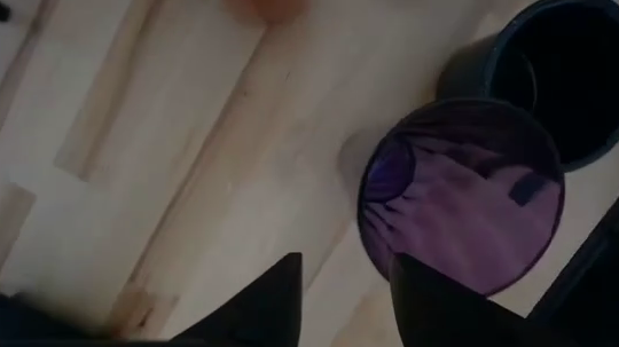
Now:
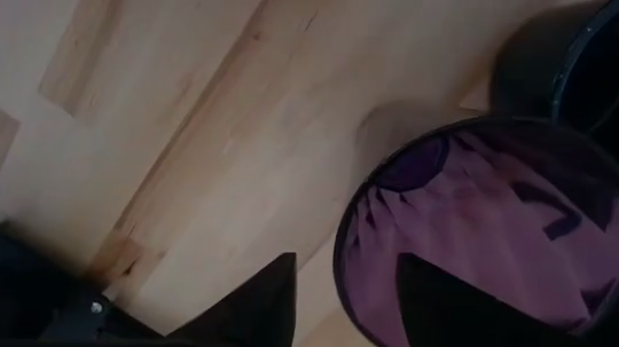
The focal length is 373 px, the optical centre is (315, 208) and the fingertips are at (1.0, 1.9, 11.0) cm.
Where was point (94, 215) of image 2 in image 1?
[108, 272]
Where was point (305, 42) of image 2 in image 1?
[286, 92]
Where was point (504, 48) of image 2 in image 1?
[440, 79]
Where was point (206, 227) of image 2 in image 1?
[215, 266]
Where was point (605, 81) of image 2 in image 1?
[520, 92]
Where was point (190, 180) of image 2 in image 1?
[197, 224]
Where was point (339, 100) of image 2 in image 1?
[320, 133]
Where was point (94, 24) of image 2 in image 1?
[105, 101]
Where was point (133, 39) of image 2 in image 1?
[140, 109]
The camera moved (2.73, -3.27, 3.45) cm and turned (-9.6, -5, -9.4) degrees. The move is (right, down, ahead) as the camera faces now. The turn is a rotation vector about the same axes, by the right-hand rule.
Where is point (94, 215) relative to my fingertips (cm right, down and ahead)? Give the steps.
In image 1: (108, 272)
Lens distortion: small
Corrected for the turn = (108, 272) rotated by (9.6, 5, 9.4) degrees = (148, 178)
Shift in x = 148 - 94 = 54 px
Pixels from centre = 148 - 315 = -167 px
Depth = (focal length * move right - pixels from centre * move ahead) / shift = (373 * 2.73 - (-167) * 3.45) / 54 = (1018.29 - (-576.15)) / 54 = 1594.44 / 54 = 29.5 cm
Right of the camera: about -17.7 cm
Down from the camera: about 0.6 cm
From the fingertips = (right, down, depth) - fingertips = (-17.7, 0.6, 29.5) - (1.0, 1.9, 11.0) = (-18.7, -1.3, 18.5) cm
Between the fingers? no
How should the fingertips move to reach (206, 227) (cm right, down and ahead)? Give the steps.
In image 1: (215, 266)
Lens distortion: small
Corrected for the turn = (215, 266) rotated by (9.6, 5, 9.4) degrees = (247, 189)
Shift in x = 247 - 206 = 41 px
Pixels from centre = 247 - 315 = -68 px
Depth = (focal length * move right - pixels from centre * move ahead) / shift = (373 * 2.73 - (-68) * 3.45) / 41 = (1018.29 - (-234.6)) / 41 = 1252.89 / 41 = 30.6 cm
Right of the camera = (x - centre x) * depth / focal length = (206 - 315) * 30.6 / 373 = -8.9 cm
Down from the camera = (y - centre y) * depth / focal length = (227 - 208) * 30.6 / 373 = 1.6 cm
From the fingertips = (right, down, depth) - fingertips = (-8.9, 1.6, 30.6) - (1.0, 1.9, 11.0) = (-9.9, -0.3, 19.6) cm
Between the fingers? no
